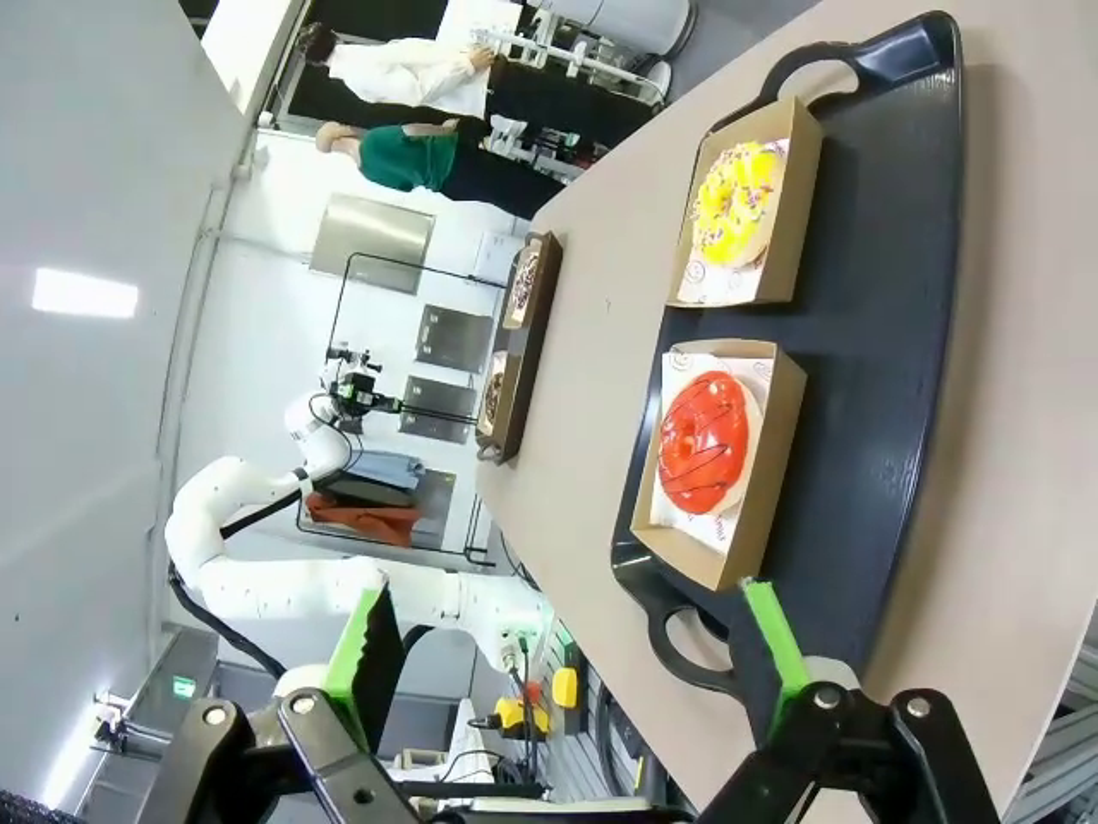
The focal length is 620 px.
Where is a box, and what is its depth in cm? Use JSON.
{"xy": [767, 282], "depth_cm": 35.9}
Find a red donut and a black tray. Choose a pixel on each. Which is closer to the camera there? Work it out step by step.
Red donut: pixel (711, 421), depth ≈ 37.3 cm
Black tray: pixel (863, 327), depth ≈ 30.4 cm
Depths: 30.4 < 37.3
Answer: black tray
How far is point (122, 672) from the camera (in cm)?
322.0
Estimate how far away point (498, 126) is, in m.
2.881
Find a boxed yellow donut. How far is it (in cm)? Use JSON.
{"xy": [742, 239], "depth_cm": 38.4}
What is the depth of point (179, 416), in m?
3.892
